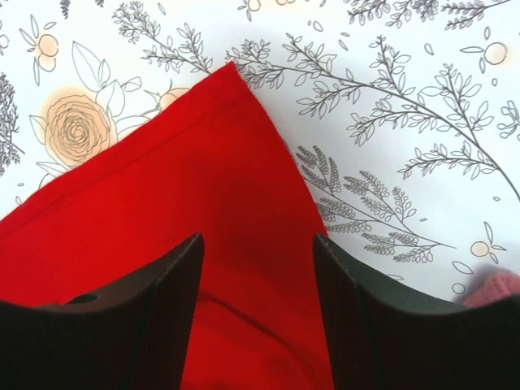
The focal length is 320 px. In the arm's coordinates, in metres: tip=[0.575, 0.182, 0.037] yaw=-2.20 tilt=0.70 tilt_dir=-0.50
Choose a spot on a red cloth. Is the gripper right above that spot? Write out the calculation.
Red cloth: pixel (208, 168)
Spot straight below the gripper: (260, 230)
Gap right in the image ≈ -0.027 m
Gap up in the image ≈ 0.031 m
Image right, in the arm's axes = (cos(yaw), sin(yaw)) = (cos(-2.20), sin(-2.20)) = (-0.589, -0.808)
Image up, in the arm's axes = (-sin(yaw), cos(yaw)) = (0.808, -0.589)
Move = gap right × image right + gap up × image up = -0.027 × (-0.589, -0.808) + 0.031 × (0.808, -0.589) = (0.041, 0.004) m
Goal = tip + move = (0.575, 0.182) + (0.041, 0.004) = (0.616, 0.186) m
Length of the move = √(0.041² + 0.004²) = 0.041 m
Lined up (within 0.02 m)? 0.041 ≥ 0.02, so no
